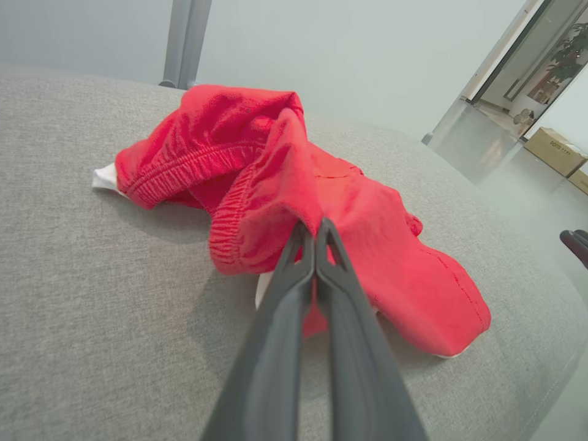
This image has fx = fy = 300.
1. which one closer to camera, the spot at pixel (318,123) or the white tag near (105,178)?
The white tag near (105,178)
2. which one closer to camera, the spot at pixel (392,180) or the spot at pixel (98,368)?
The spot at pixel (98,368)
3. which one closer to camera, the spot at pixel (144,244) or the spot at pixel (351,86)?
The spot at pixel (144,244)
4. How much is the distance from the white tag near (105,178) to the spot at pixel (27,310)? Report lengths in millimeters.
~88 mm
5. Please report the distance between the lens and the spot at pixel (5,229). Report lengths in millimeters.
~156 mm
